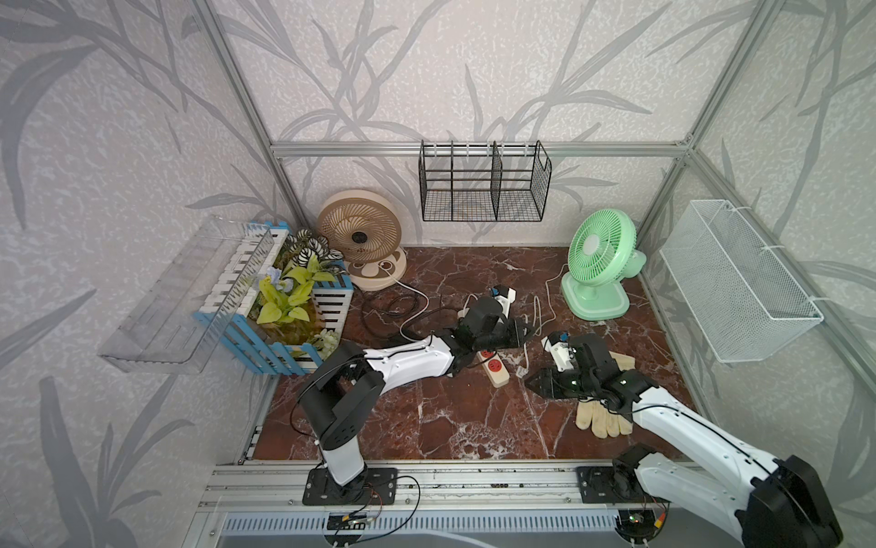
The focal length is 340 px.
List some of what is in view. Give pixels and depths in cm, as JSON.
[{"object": "beige desk fan", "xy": [362, 228], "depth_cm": 93.8}, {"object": "green desk fan", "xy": [604, 251], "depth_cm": 85.7}, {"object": "aluminium base rail", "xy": [460, 503], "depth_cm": 73.7}, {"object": "blue white wooden crate", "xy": [274, 306], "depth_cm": 75.6}, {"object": "green potted plant", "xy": [292, 313], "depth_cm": 75.1}]
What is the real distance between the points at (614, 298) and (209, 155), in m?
1.16
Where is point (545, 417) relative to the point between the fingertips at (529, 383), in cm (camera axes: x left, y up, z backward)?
-4.9, -9.8, -3.5
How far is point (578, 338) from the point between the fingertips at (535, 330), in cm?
14.1
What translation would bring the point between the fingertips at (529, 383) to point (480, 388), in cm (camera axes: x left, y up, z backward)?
11.3, -4.2, -8.5
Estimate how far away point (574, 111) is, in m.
0.91
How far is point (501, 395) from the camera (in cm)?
88.5
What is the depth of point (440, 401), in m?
0.88
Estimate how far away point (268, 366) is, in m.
0.90
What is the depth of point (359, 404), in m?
0.46
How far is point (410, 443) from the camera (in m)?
0.81
